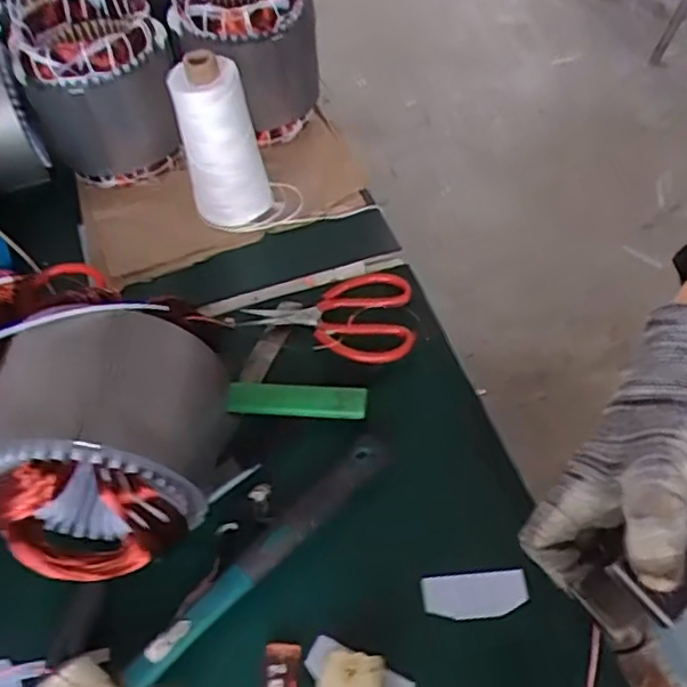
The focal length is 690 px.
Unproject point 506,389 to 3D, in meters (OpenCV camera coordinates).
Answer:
(0.345, 0.098, 1.462)

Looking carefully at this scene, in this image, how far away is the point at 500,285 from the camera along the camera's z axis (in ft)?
5.675

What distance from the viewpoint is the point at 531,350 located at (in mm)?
1521

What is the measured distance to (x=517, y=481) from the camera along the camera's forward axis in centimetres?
51.7

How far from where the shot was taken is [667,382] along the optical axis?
0.320m

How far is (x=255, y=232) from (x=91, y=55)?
21.8 cm

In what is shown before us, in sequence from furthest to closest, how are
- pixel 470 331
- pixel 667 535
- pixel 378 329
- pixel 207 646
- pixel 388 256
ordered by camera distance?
pixel 470 331
pixel 388 256
pixel 378 329
pixel 207 646
pixel 667 535

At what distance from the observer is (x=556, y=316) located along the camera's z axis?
62.28 inches

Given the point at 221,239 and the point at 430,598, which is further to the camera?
the point at 221,239

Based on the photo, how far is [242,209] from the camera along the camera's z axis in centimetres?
69.8

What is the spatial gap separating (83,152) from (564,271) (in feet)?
4.664

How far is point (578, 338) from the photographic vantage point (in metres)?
1.525

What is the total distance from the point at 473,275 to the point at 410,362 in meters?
1.168

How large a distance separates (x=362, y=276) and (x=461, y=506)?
250 millimetres

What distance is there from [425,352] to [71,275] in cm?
32.4

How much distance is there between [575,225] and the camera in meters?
1.868

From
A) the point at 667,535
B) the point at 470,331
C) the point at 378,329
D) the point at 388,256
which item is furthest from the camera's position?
the point at 470,331

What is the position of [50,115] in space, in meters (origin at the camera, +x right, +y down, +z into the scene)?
(-0.285, -0.222, 0.672)

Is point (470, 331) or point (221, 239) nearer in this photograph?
point (221, 239)

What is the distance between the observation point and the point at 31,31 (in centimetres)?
64.5

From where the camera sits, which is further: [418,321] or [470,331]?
[470,331]

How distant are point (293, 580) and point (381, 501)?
0.276ft

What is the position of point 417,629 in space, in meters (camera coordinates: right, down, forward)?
(0.050, 0.194, 0.467)
